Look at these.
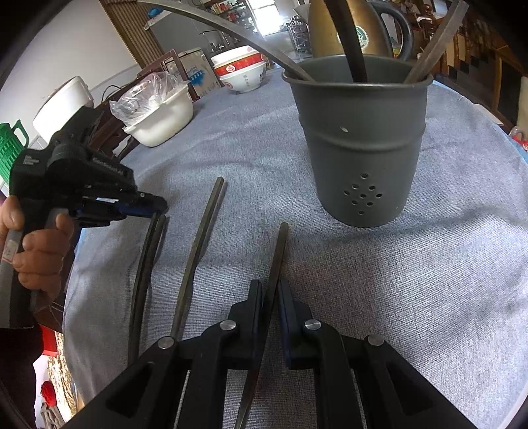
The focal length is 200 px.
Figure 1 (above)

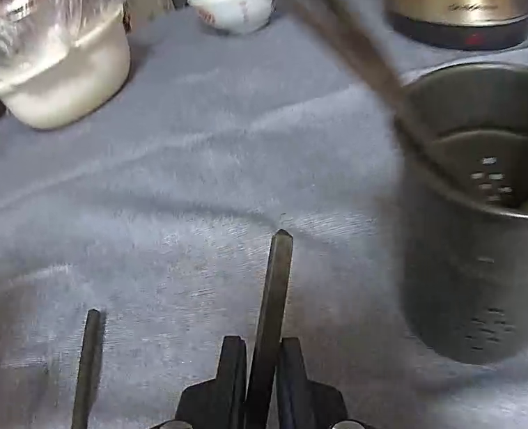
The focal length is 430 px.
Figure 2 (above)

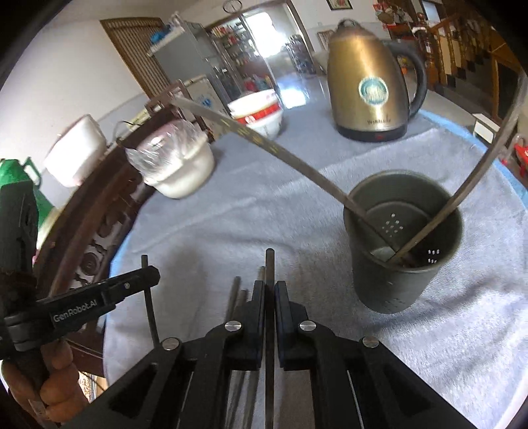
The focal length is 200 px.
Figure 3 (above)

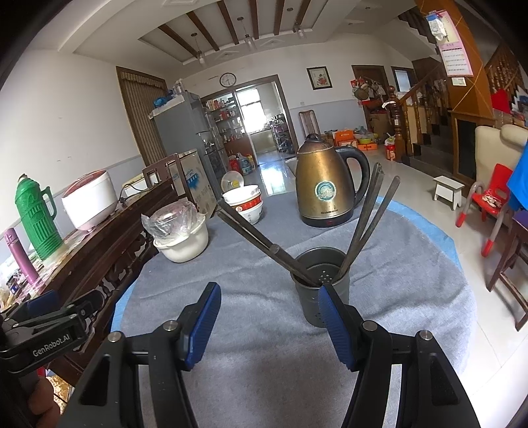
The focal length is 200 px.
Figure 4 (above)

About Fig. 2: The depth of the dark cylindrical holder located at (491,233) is 0.102 metres.
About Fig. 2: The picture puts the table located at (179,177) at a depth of 0.300 metres.
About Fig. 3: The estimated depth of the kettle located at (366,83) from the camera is 0.224 metres.
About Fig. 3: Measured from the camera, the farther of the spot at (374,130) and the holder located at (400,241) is the spot at (374,130).
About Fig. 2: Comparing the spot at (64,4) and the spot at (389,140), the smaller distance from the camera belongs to the spot at (389,140).
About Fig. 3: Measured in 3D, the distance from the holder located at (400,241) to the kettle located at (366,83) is 0.253 metres.
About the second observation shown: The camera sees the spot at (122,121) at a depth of 0.389 metres.
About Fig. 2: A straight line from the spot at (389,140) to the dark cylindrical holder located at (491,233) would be 0.180 metres long.
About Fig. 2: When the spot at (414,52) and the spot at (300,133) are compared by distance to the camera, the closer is the spot at (300,133).
